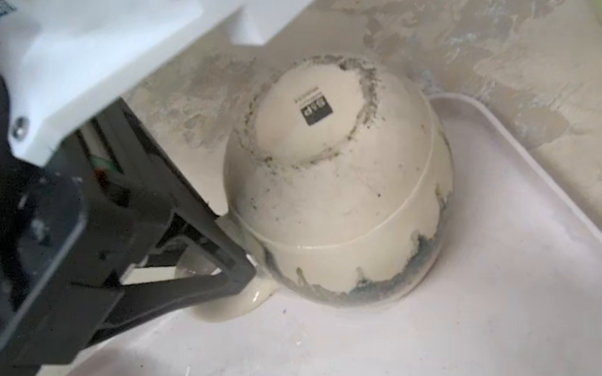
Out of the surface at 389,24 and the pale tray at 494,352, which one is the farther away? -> The surface at 389,24
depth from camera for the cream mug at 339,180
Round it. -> 7 inches
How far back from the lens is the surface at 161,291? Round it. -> 7 inches
